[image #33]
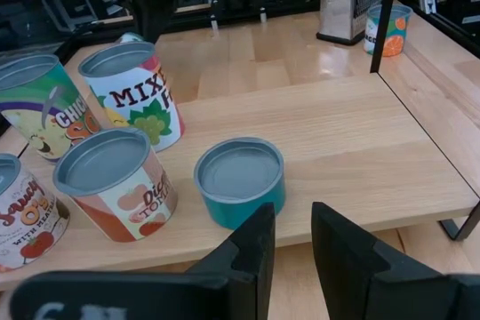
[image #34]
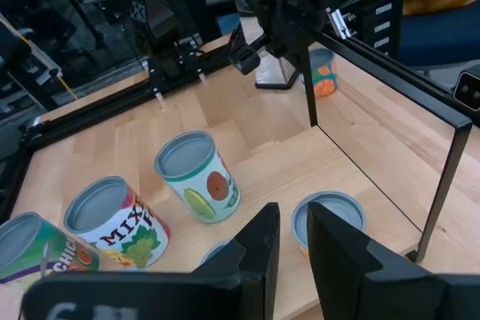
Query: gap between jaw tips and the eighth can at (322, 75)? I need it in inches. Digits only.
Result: 16.9
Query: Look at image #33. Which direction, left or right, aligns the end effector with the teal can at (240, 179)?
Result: left
